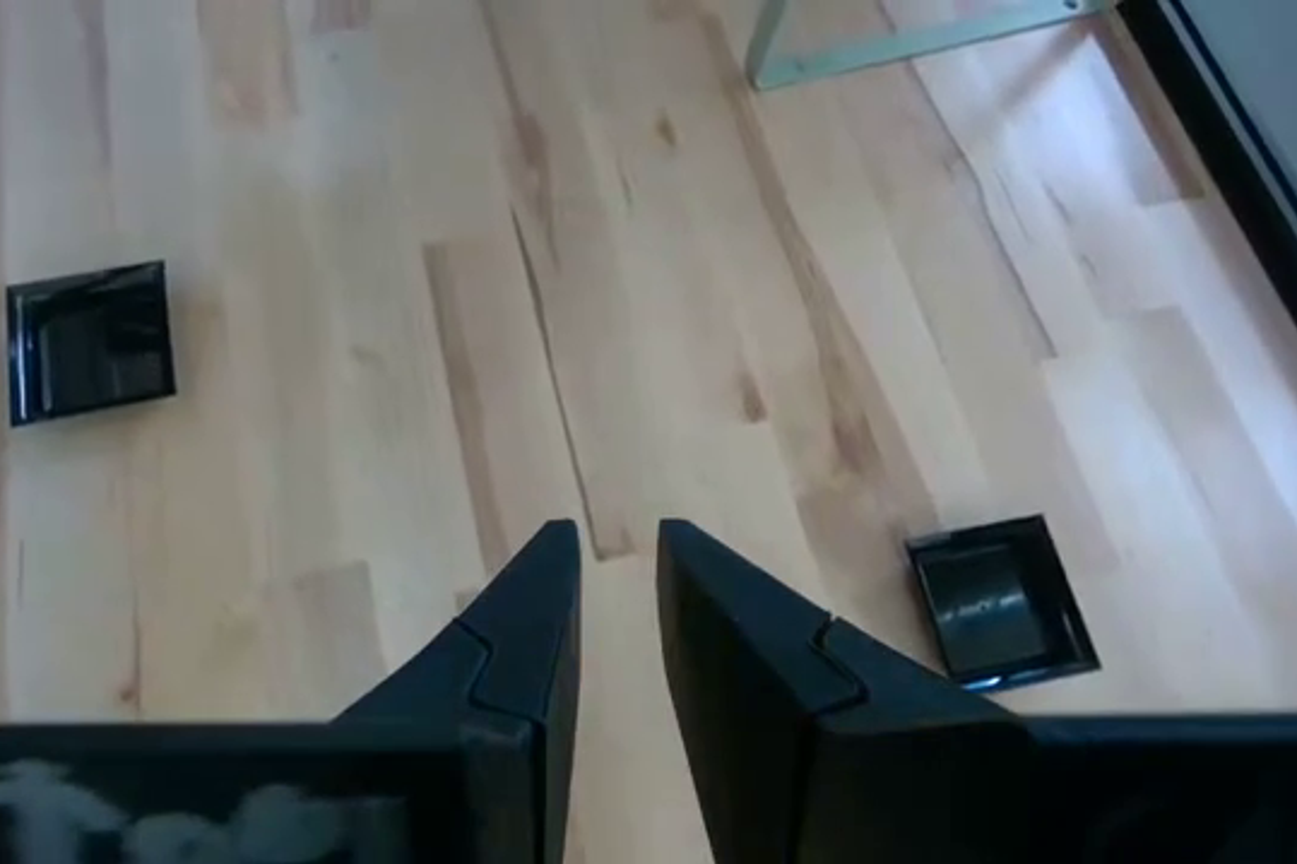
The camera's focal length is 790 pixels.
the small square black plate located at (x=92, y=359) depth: 31.2cm
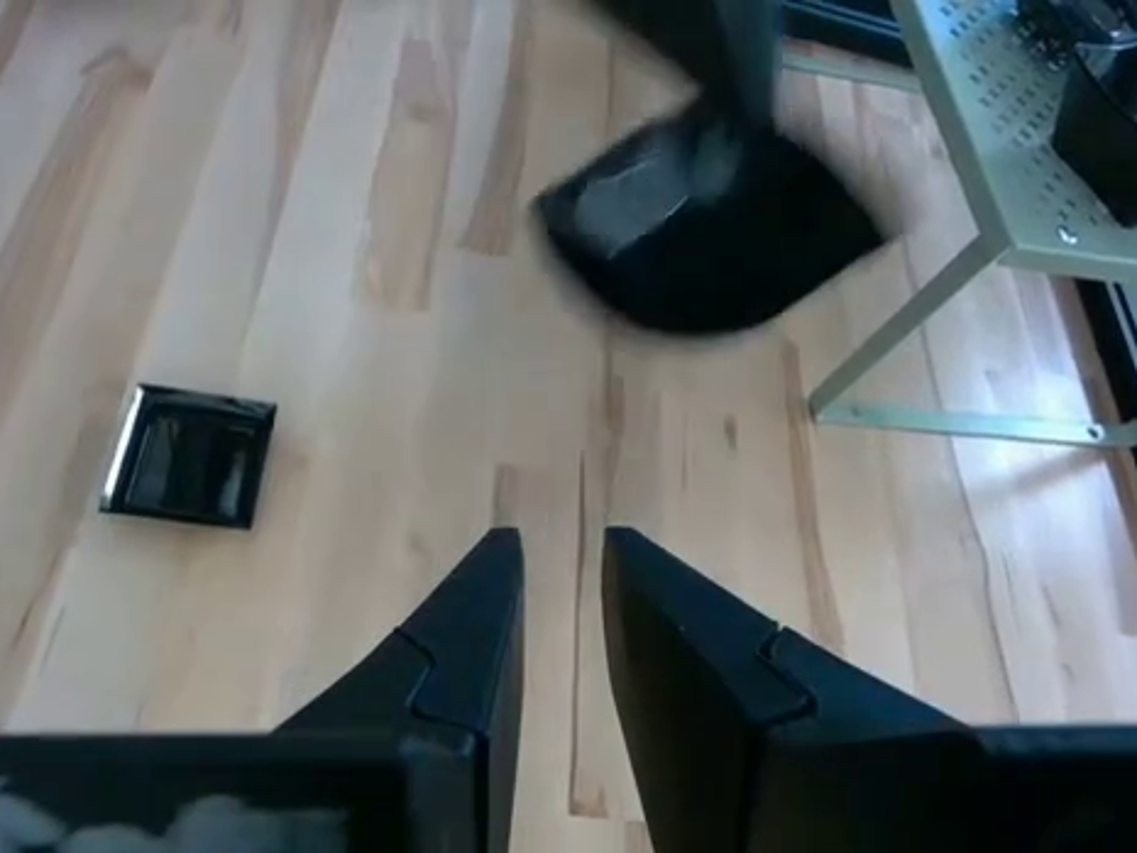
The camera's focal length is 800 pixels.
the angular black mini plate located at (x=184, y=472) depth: 34.6cm
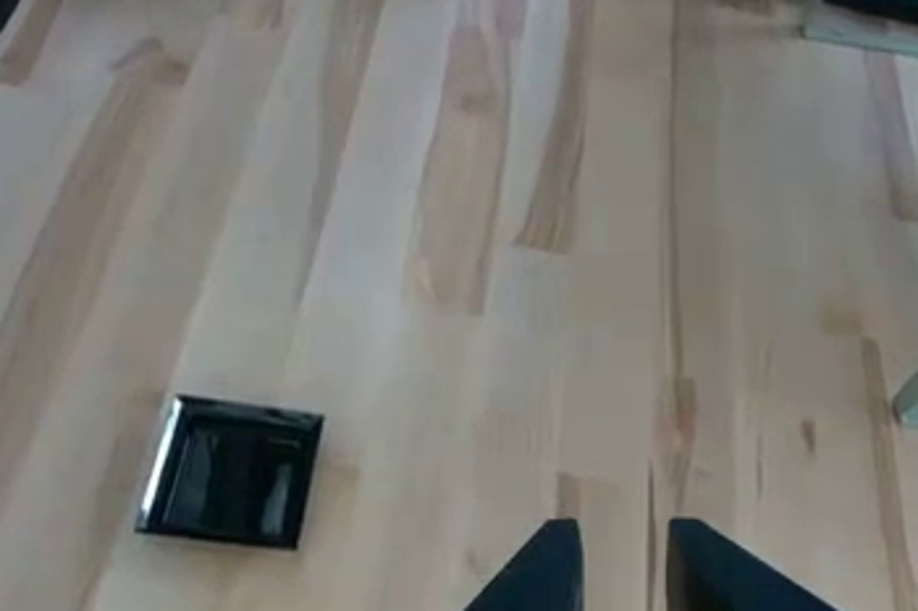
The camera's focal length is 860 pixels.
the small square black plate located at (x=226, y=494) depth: 34.8cm
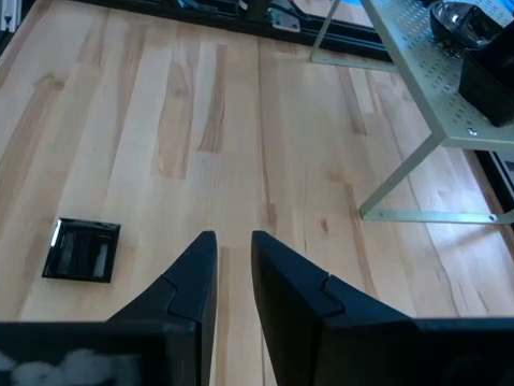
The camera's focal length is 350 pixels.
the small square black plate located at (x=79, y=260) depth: 33.5cm
